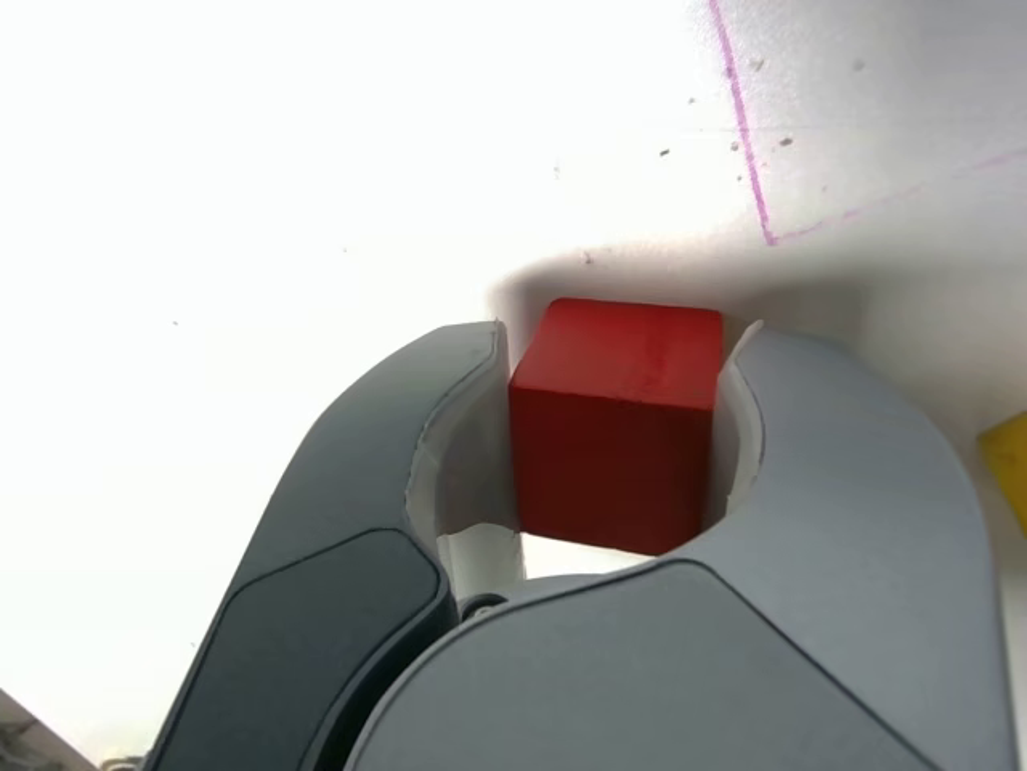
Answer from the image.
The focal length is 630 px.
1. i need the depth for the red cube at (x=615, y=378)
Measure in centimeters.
11.7 cm
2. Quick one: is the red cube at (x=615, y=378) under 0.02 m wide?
No
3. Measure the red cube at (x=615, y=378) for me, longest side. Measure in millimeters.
54 mm
